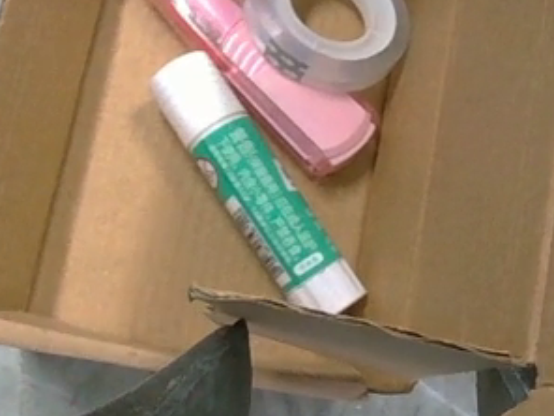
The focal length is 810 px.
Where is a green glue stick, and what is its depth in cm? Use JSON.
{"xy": [266, 207], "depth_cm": 22.0}
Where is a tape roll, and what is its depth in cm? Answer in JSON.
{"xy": [337, 66], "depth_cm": 23.0}
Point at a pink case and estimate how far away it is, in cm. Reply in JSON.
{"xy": [322, 122], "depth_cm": 23.2}
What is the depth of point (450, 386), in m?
0.244
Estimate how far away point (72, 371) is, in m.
0.221
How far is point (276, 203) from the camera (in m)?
0.220
